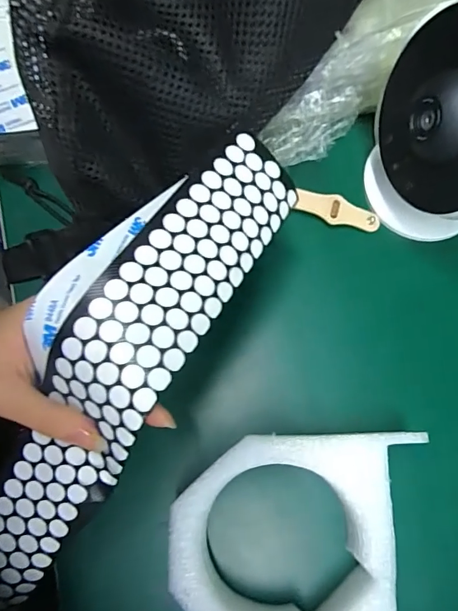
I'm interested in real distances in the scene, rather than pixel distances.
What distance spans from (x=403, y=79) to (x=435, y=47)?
22mm

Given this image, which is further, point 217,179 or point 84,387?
point 217,179

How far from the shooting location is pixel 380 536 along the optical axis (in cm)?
21.0

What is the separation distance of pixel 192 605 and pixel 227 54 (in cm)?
28.6

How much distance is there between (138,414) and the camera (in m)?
0.178

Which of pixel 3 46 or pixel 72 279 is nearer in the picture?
pixel 72 279

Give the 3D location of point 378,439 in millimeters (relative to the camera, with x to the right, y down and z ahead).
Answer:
(82, 74, 225)

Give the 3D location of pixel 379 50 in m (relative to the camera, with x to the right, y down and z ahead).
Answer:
(0.091, -0.152, 0.271)

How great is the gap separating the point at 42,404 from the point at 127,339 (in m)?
0.051

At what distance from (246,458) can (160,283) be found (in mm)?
106

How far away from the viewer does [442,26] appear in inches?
8.97

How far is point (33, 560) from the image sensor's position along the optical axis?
0.205 metres

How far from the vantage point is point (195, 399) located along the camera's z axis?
29.8 cm

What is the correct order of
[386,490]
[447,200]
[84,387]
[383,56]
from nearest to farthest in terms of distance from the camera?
[84,387] → [386,490] → [447,200] → [383,56]

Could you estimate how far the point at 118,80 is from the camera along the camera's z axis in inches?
8.90

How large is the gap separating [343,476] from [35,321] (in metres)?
0.172

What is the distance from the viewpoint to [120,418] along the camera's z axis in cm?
18.2

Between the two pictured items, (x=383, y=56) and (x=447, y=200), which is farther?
(x=383, y=56)

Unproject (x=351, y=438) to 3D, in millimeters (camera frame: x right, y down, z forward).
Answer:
(68, 74, 227)

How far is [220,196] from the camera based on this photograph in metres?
0.218

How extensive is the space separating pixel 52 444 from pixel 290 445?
121 millimetres

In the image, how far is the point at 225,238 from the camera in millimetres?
213

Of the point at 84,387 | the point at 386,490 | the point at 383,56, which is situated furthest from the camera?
the point at 383,56
